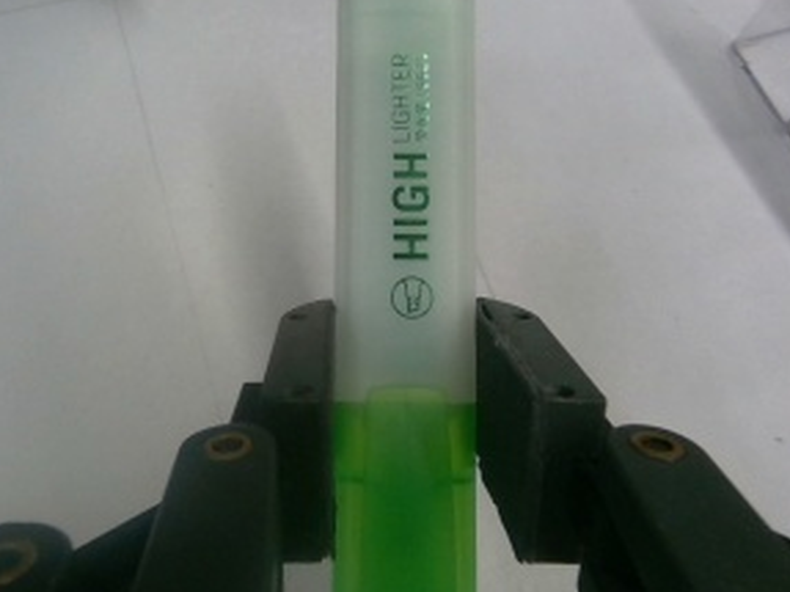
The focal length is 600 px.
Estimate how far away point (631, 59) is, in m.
0.225
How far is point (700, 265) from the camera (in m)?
0.196
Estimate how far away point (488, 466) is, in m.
0.085
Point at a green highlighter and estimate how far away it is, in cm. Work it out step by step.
Position in the image: (403, 422)
Edge pixels: (337, 316), (472, 316)
Span in pixels = 472 - 337 = 135 px
Actual span ~ 1.9 cm
Distance = focal length * actual span / span in pixels = 600 * 1.9 / 135 = 8.4 cm
